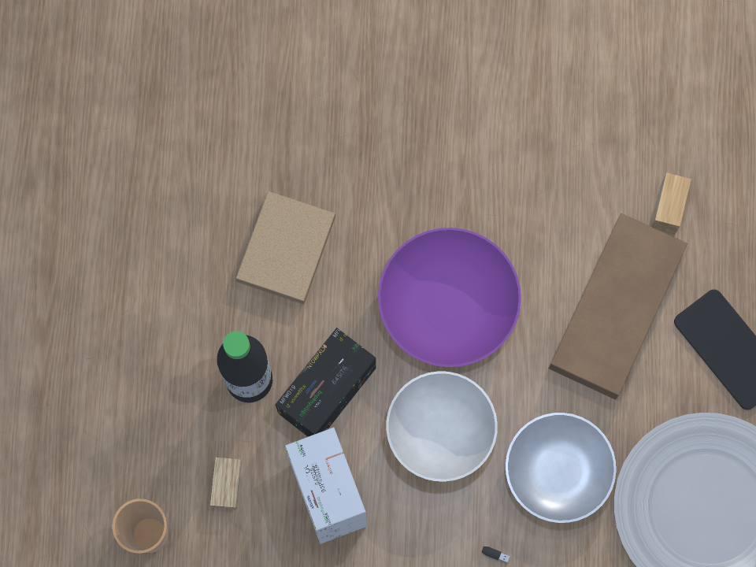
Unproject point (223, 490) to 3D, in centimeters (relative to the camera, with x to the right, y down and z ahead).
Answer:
(-19.3, 25.8, 232.5)

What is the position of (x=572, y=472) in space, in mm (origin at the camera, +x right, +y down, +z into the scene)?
(245, 238, 2346)

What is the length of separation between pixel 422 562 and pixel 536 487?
0.17 meters

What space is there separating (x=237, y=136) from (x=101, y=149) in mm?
178

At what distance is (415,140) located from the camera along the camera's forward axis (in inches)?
96.43

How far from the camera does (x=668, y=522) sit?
7.649 feet

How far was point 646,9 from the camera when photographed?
249.2cm

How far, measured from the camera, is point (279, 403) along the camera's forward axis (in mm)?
2295

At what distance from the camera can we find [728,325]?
7.824 ft

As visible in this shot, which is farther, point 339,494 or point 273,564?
point 273,564

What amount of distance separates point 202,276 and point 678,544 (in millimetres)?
694

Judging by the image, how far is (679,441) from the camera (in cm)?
234.8

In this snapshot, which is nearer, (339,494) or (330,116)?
(339,494)

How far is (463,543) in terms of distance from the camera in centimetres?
232.9

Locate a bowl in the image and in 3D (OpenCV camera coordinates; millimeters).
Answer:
(561, 467), at (231, 232, 2347)

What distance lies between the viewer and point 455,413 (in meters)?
2.36

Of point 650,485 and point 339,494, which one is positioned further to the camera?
point 650,485

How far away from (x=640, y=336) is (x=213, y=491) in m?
0.57
